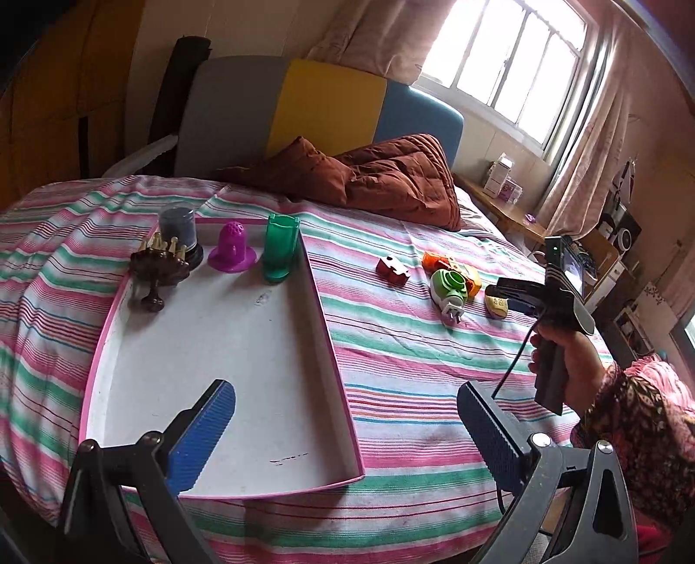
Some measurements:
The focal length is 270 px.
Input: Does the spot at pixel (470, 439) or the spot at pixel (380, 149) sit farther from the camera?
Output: the spot at pixel (380, 149)
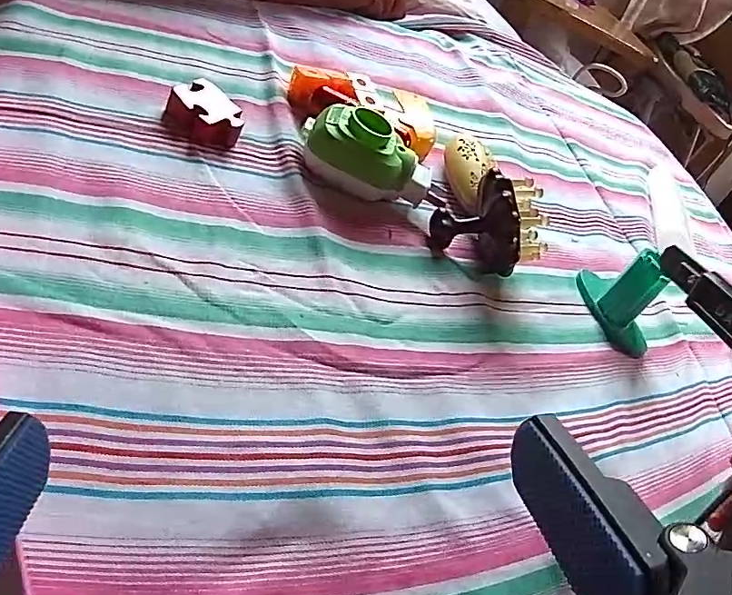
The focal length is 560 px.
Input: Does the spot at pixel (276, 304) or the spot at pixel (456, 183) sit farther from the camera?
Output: the spot at pixel (456, 183)
